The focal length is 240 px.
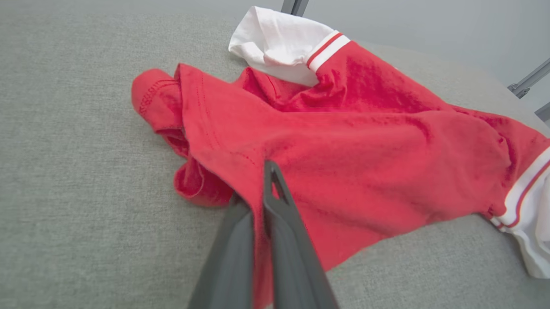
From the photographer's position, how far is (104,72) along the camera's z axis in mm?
206

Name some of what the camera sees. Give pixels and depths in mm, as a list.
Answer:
- red cloth [371, 144]: 161 mm

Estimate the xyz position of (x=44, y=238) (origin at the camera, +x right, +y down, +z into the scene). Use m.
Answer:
(-0.131, 0.048, 0.129)

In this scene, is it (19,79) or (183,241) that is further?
(19,79)

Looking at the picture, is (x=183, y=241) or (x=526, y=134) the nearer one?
(x=183, y=241)

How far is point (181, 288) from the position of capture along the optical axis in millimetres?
136

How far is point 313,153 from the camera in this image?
0.15m

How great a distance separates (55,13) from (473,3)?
948 millimetres

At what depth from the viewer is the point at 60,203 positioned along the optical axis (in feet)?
0.46

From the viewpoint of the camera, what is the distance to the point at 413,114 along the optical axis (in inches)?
7.64

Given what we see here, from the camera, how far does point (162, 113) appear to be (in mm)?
152

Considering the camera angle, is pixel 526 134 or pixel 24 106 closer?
pixel 24 106

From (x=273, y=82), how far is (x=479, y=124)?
7.72 inches

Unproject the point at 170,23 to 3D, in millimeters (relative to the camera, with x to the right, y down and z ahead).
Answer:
(-125, -157, 279)

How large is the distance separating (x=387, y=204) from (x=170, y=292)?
149 millimetres

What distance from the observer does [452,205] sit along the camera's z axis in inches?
7.81

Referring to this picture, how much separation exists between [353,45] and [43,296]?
0.27 meters

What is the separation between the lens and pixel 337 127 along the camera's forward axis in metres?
0.17
